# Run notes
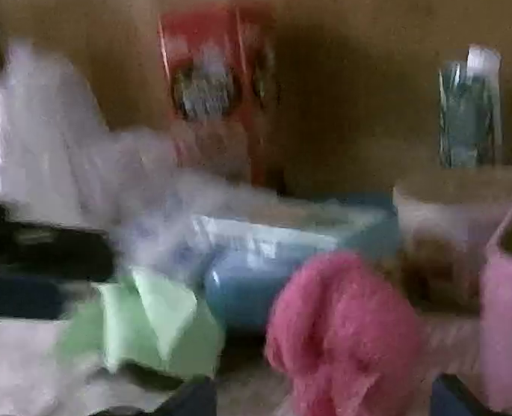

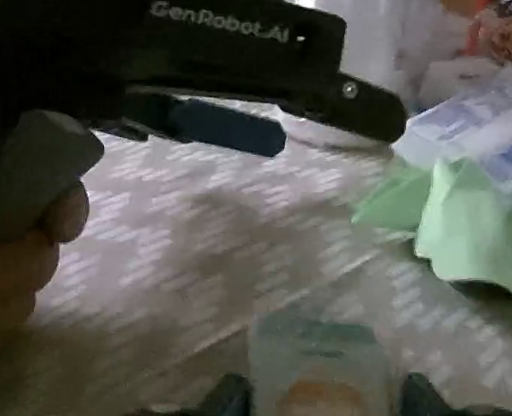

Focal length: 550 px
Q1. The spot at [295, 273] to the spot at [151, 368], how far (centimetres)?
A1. 7.3

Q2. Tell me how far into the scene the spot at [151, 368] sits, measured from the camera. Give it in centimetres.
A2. 17.8

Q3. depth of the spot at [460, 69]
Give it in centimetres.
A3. 32.3

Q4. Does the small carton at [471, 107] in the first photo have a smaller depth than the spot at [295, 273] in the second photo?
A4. no

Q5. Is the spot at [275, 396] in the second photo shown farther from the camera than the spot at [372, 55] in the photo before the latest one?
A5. no

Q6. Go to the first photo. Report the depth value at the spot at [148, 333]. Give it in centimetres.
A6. 25.7

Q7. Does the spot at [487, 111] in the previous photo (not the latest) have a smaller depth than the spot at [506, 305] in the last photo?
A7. no

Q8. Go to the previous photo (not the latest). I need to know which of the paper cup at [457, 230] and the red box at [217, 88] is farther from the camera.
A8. red box

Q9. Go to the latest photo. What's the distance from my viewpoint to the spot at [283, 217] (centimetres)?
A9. 25.5

